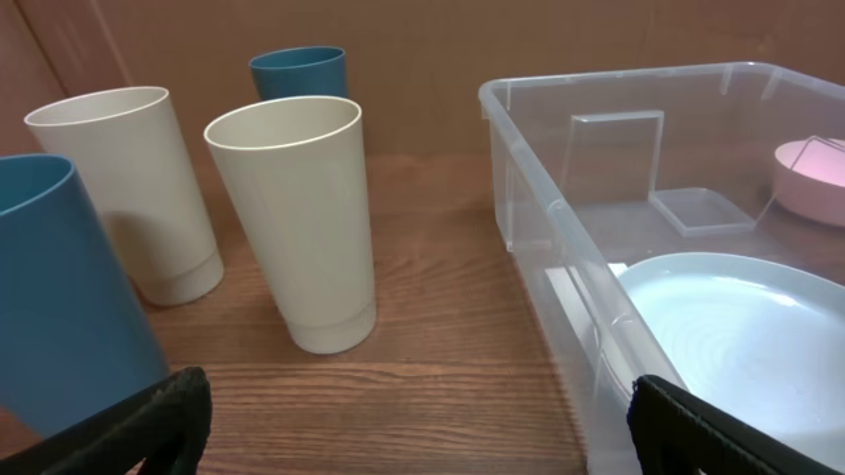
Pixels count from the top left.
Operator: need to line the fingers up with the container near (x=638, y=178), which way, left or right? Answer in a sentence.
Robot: From the hand's current position, the container near (x=638, y=178) is to the right.
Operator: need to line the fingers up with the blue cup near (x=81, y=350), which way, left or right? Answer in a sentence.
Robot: From the hand's current position, the blue cup near (x=81, y=350) is to the left.
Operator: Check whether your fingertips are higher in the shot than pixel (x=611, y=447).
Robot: Yes.
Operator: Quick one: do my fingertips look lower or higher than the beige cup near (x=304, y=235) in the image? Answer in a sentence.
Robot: The fingertips are lower in the image.
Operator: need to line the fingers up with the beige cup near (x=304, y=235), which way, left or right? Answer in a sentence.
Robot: From the hand's current position, the beige cup near (x=304, y=235) is to the left.
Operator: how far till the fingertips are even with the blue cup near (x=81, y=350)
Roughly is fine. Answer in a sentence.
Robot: The forward offset of the blue cup near (x=81, y=350) from the gripper's fingertips along the gripper's pointing direction is 10 centimetres.
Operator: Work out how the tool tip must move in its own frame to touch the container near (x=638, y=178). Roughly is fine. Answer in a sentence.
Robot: Using the gripper's own axes, the move from the fingertips to the container near (x=638, y=178) is 22 centimetres to the right, 7 centimetres down and 36 centimetres forward.
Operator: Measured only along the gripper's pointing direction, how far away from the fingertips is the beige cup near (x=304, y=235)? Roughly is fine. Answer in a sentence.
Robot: Measured along the approach axis, the fingertips are short of the beige cup near (x=304, y=235) by 15 centimetres.
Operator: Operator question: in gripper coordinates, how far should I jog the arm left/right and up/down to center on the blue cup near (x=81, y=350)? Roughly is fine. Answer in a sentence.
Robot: The alignment correction needed for the blue cup near (x=81, y=350) in the tool frame is 18 centimetres to the left and 8 centimetres down.
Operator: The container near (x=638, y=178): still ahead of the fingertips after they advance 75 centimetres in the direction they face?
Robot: no
